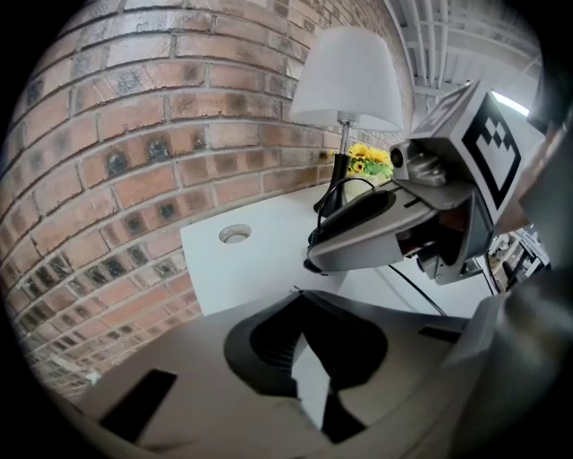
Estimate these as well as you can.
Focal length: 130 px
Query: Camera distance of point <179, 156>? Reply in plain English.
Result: I'd estimate 17.7 cm.
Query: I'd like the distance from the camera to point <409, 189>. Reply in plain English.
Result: Roughly 8.4 cm.
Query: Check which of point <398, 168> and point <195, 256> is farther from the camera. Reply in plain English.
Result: My answer is point <195, 256>.
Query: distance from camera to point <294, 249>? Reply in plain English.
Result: Looks like 20.6 cm.
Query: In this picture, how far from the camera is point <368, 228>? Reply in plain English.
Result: Roughly 8.4 cm.
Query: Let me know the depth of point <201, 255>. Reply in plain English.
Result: Estimated at 17.9 cm.
